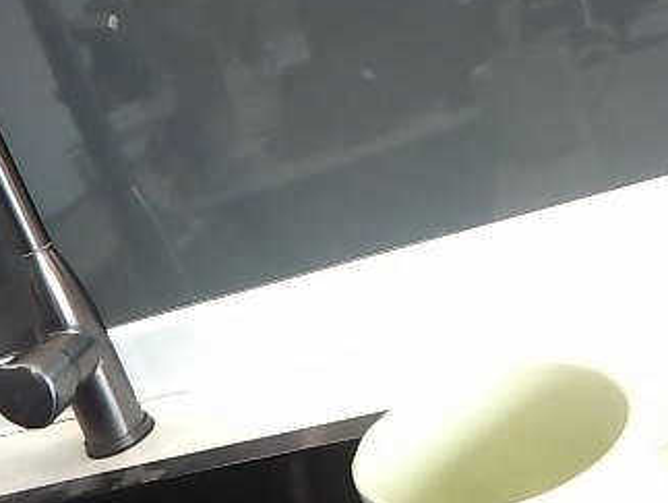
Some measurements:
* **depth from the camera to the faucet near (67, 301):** 0.601 meters.
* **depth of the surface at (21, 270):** 0.600 meters.
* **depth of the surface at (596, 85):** 0.570 meters.
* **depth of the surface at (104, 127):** 0.637 meters.
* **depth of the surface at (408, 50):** 0.583 meters.
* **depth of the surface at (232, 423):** 0.599 meters.
